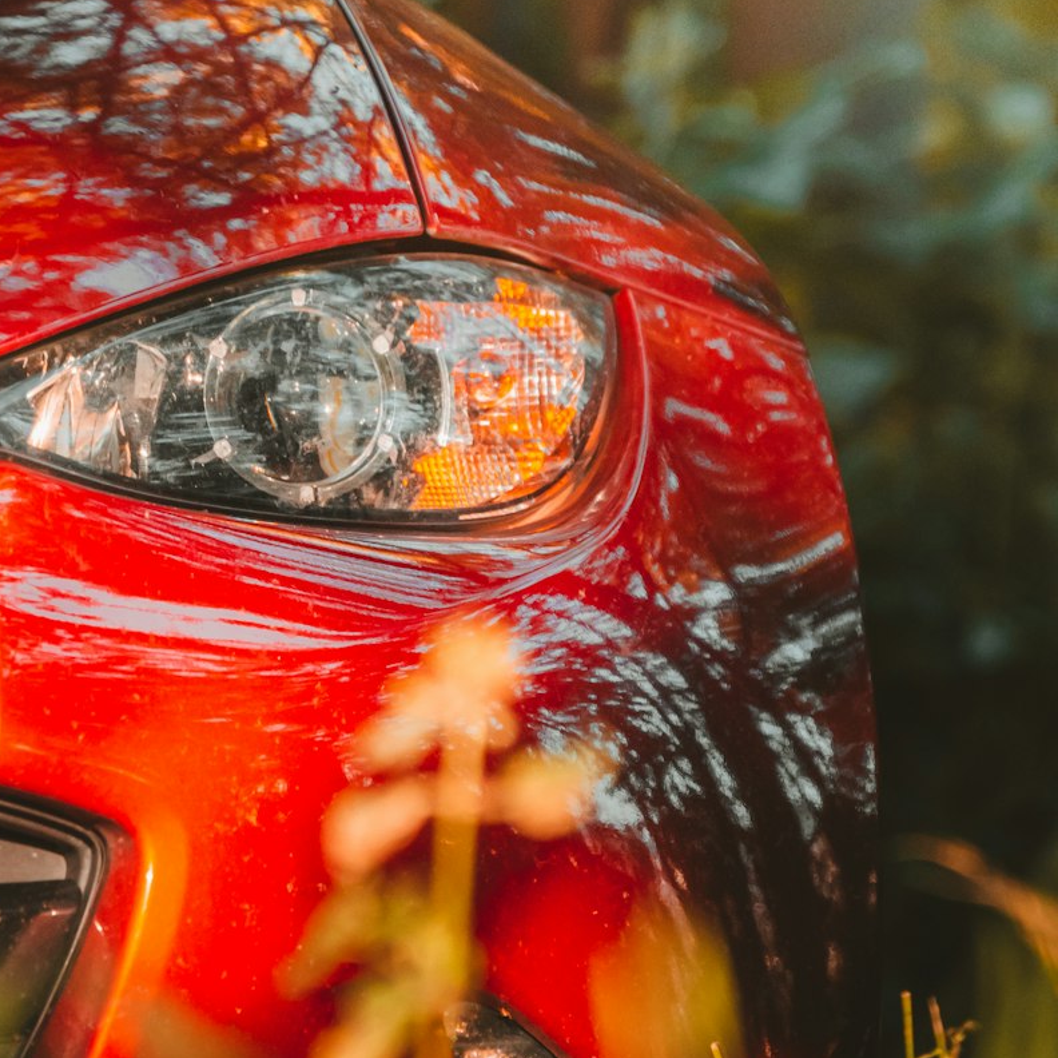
For a two-finger grasp, how wide is the round headlight bulb at column 302, row 397 (feet)? Tell me briefly.
The round headlight bulb at column 302, row 397: about 0.4 ft.
Quick one: depth of the clear headlight housing at column 299, row 393 (feet)? Tell me briefly.
Approximately 4.1 ft.
How much distance separates the camera from the yellow leaf at column 373, row 824 (feet)? Tell me briefly.
About 3.8 ft from the camera.
Test: the yellow leaf at column 373, row 824 width greater than 0.2 ft?
nope
